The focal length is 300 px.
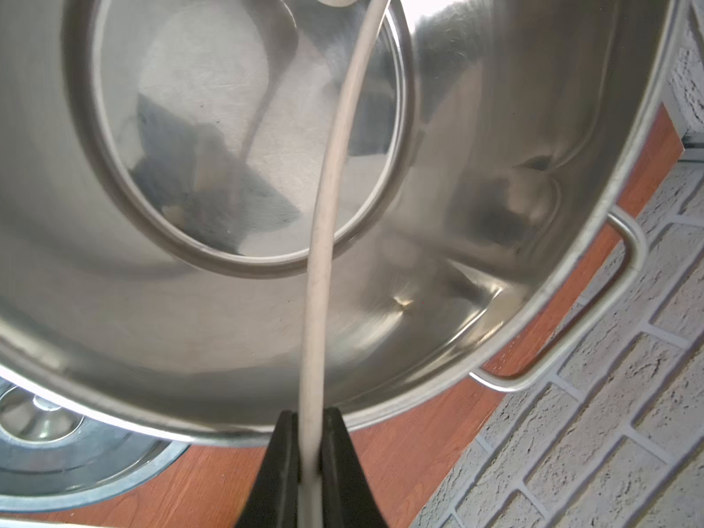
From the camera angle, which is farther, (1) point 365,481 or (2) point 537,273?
(2) point 537,273

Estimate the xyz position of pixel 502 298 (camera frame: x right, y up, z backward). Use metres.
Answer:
(0.071, -0.016, -0.153)

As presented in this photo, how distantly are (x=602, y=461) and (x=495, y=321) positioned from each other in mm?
420

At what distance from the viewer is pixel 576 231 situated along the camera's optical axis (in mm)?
144

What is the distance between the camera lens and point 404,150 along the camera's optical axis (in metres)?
0.259

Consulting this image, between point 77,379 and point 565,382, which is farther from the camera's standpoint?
point 565,382

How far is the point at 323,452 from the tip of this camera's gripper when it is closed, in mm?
20

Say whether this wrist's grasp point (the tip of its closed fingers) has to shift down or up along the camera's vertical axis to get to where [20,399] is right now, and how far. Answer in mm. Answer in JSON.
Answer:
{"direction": "down", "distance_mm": 49}

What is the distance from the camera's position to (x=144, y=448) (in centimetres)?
26.0

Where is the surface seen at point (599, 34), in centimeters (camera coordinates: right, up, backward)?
(10.8, 9.5, -14.5)

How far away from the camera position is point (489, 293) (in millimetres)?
160

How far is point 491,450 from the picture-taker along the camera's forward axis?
1.677 feet

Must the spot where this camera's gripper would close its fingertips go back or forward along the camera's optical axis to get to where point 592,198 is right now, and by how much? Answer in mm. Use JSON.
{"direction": "forward", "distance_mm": 48}

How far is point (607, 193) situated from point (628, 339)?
42.2 cm

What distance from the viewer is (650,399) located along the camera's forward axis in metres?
0.411

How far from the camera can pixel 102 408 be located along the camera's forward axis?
0.265ft

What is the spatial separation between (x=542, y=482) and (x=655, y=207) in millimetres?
398

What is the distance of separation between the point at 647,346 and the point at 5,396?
0.681 m

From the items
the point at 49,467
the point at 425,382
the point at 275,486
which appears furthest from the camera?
the point at 49,467

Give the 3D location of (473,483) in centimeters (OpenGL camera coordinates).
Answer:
(19.2, -33.1, -51.2)

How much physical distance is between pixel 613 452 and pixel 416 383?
1.437 feet

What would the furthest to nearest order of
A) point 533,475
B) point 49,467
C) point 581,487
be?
1. point 533,475
2. point 581,487
3. point 49,467

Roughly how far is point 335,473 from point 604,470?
1.656ft

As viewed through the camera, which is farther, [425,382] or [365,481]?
[425,382]

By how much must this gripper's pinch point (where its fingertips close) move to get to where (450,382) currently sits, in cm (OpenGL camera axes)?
(5.4, 0.1, -4.2)

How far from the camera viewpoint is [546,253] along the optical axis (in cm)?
15.2

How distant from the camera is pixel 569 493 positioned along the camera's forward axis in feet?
1.402
